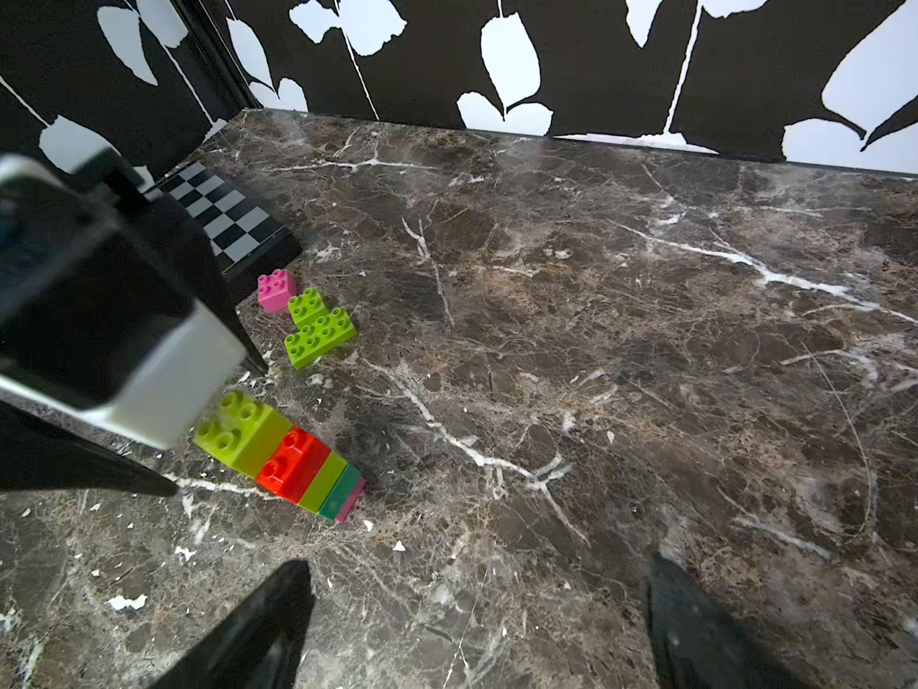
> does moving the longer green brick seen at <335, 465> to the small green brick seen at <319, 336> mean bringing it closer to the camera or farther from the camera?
Farther.
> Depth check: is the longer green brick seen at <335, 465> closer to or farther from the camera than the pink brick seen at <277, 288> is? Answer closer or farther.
Closer.
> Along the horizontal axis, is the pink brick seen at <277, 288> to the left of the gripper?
Yes.
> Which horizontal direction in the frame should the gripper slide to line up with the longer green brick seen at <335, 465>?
Left.
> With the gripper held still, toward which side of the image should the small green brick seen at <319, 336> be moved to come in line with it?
Right.
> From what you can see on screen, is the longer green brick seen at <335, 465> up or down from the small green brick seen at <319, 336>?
Down.
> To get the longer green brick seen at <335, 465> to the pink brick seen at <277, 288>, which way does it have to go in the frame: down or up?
Up.
